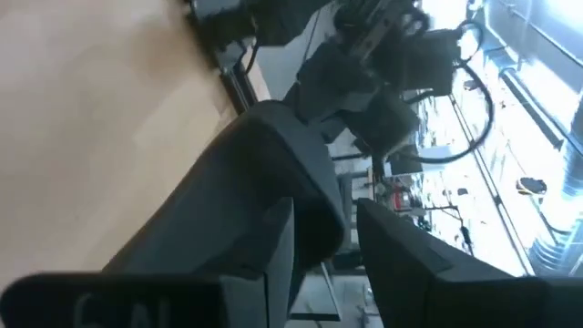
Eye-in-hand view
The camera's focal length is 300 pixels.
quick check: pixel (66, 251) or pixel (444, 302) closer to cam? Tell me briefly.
Pretty sure it's pixel (444, 302).

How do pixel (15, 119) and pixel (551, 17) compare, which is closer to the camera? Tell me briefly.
Pixel (15, 119), it seems.

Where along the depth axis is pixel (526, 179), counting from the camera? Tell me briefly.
Roughly 3.43 m.

